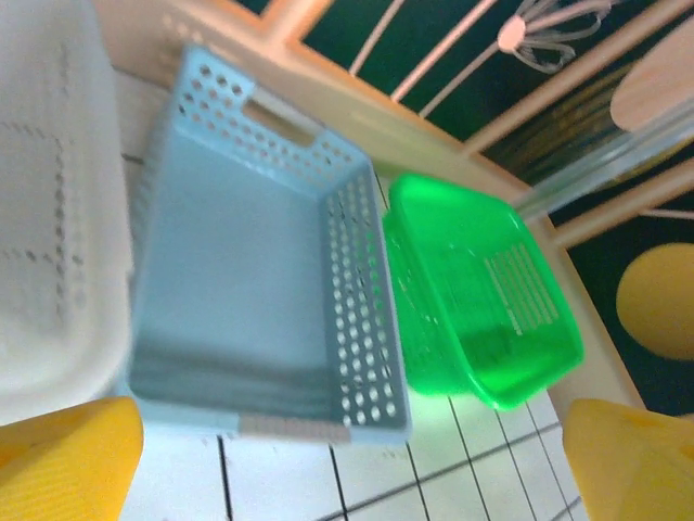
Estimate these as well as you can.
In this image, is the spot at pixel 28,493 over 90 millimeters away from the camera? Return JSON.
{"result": false}
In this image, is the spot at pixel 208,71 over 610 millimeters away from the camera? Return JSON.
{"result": false}
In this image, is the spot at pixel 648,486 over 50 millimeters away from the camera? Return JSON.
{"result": true}
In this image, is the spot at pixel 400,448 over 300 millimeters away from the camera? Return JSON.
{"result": true}
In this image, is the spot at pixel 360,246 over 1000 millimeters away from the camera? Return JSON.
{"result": false}
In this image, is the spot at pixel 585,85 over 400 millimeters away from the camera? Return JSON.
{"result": true}
